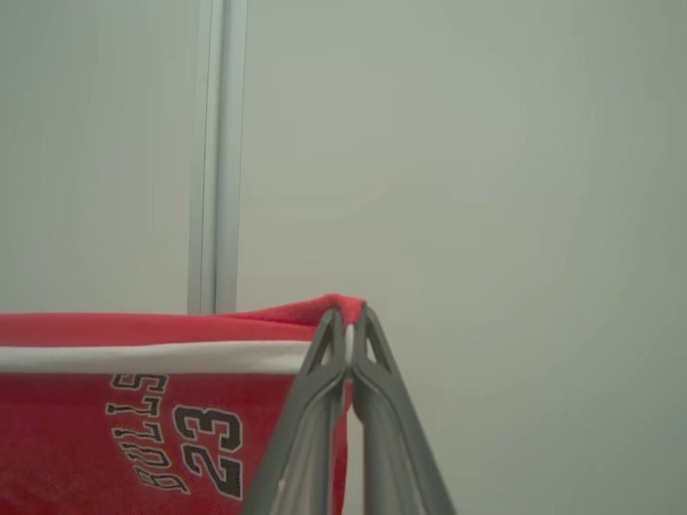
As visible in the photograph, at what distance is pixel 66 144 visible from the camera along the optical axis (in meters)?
0.535

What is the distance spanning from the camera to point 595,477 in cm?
44.0

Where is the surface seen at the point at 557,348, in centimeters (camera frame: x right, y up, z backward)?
(28.8, -12.3, -46.7)

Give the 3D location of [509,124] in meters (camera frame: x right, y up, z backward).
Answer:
(0.228, 0.184, -0.501)

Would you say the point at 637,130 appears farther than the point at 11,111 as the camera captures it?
No

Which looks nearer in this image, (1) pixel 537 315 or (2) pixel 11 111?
(1) pixel 537 315

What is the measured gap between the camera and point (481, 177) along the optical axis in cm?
49.6

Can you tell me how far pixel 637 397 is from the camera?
453 mm

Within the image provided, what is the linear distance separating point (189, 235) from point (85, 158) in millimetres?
202

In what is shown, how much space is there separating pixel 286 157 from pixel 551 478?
0.567 meters

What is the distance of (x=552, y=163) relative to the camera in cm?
49.3

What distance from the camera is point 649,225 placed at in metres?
0.480

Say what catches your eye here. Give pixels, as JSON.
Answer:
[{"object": "garment", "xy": [64, 415]}]

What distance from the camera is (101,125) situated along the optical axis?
1.758 ft

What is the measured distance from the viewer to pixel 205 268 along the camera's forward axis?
0.506 meters

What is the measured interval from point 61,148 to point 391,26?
51.7 centimetres

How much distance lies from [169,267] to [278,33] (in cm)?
37.0
